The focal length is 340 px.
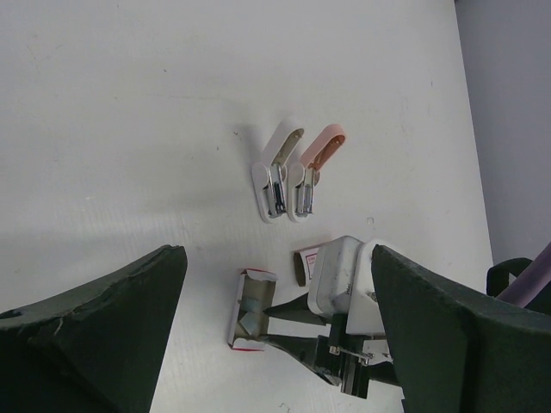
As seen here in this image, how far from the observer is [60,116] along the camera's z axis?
0.246 meters

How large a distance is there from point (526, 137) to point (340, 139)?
0.565m

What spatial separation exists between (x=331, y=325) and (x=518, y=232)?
0.744m

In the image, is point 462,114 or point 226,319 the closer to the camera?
point 226,319

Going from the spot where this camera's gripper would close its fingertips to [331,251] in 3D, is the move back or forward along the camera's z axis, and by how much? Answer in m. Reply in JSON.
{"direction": "forward", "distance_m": 0.031}

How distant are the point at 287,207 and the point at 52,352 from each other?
0.317 m

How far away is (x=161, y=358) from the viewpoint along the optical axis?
12.4 centimetres

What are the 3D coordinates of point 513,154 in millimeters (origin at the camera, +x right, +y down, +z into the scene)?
(501, -117, 704)

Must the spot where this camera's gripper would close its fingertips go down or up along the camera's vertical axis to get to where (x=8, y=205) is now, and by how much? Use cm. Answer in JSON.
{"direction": "up", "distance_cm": 2.1}

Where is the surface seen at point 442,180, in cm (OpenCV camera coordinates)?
(30.5, -5.4, 61.4)

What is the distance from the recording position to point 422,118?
1.910 ft

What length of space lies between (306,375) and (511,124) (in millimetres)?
671

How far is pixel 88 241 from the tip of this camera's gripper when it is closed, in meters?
0.174

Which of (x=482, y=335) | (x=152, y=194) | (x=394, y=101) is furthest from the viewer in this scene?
(x=394, y=101)

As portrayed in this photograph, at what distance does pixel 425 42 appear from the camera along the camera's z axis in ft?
2.016

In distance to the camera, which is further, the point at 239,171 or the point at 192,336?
the point at 239,171

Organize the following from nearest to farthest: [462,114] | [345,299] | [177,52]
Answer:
[345,299] → [177,52] → [462,114]

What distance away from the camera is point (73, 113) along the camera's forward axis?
25.1 cm

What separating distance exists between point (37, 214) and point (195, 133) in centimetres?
14.2

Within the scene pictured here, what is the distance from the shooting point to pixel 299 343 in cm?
25.4

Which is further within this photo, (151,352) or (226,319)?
(226,319)

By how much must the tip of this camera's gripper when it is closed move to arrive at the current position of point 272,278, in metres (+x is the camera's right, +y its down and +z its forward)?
(-0.004, 0.052, 0.196)

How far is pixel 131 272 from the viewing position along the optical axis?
10.5 cm

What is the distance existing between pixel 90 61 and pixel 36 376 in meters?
0.268

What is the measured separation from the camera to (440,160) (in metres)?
0.615

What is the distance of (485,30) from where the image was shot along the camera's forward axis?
2.331ft

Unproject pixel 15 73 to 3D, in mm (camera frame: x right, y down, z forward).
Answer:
(-180, -94, 231)
